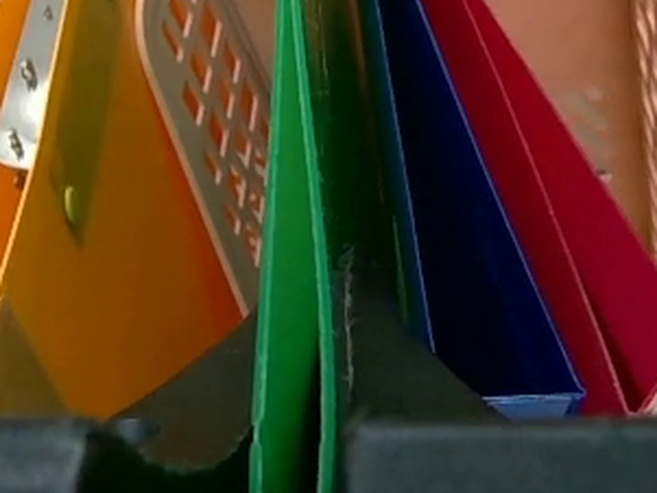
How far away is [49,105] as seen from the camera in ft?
0.647

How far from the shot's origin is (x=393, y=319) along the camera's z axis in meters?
0.110

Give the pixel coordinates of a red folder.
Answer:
[538,169]

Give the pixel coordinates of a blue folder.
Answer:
(459, 254)

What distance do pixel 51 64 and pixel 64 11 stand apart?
0.063 feet

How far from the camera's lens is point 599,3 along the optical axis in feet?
1.060

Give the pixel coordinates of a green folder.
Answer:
[293, 278]

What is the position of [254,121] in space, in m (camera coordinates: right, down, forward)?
(-0.030, -0.051, 0.347)

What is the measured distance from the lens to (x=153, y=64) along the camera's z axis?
26.9 cm

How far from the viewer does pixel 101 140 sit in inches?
8.90

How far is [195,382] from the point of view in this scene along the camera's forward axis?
0.296ft

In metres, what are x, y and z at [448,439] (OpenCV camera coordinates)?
(0.005, 0.007, 0.034)

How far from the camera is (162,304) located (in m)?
0.255

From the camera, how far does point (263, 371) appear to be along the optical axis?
8.5 centimetres
